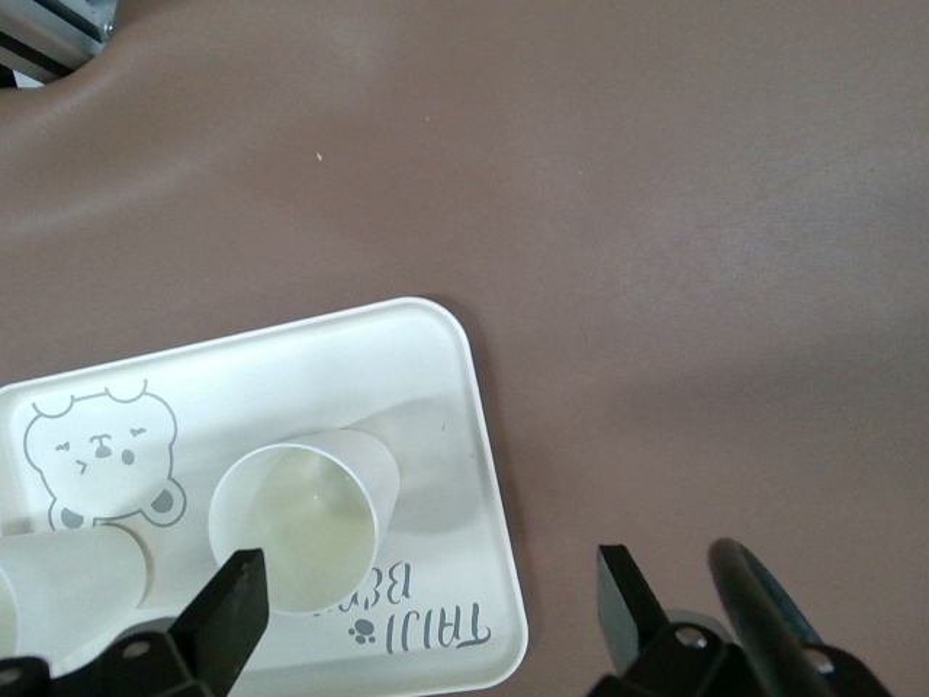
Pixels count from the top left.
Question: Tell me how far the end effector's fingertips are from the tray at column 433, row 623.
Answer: About 18.5 centimetres.

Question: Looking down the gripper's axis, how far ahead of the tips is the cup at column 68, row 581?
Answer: About 11.8 centimetres.

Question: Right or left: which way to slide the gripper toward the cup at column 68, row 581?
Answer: Left.

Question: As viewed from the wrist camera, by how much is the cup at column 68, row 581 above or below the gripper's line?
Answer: 7.3 centimetres down.

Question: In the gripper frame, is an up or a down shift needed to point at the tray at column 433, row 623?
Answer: Down.

